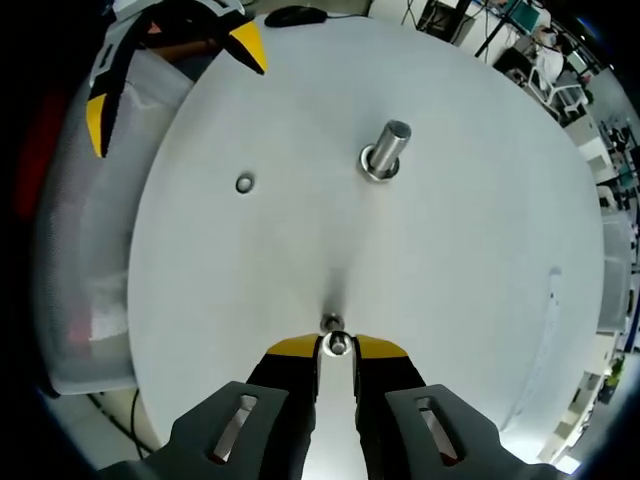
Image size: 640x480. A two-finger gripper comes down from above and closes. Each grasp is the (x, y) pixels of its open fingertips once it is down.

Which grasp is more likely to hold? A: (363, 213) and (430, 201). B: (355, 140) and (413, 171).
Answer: B

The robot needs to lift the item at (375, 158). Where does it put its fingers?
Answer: [[352, 135], [418, 172]]

